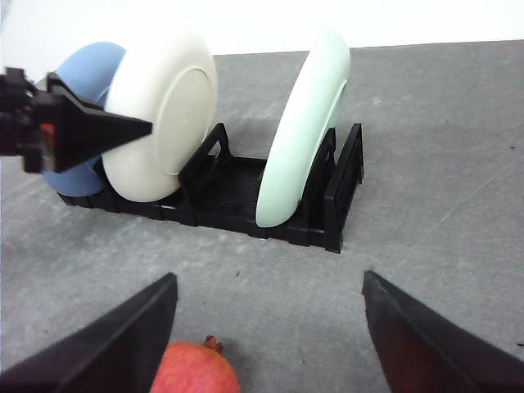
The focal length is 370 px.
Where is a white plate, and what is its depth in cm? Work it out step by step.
Position in the image: (164, 81)
Endpoints: (132, 200), (185, 27)
Apparent size = sqrt((185 - 132)^2 + (200 - 27)^2) = 181 px
Actual size ≈ 17.8 cm
Distance from the camera = focal length * actual size / apparent size = 370 * 17.8 / 181 = 36.4 cm
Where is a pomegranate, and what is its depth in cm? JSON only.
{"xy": [191, 368], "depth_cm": 25.0}
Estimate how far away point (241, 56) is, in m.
0.771
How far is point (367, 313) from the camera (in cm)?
11.9
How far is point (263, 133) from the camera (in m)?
0.555
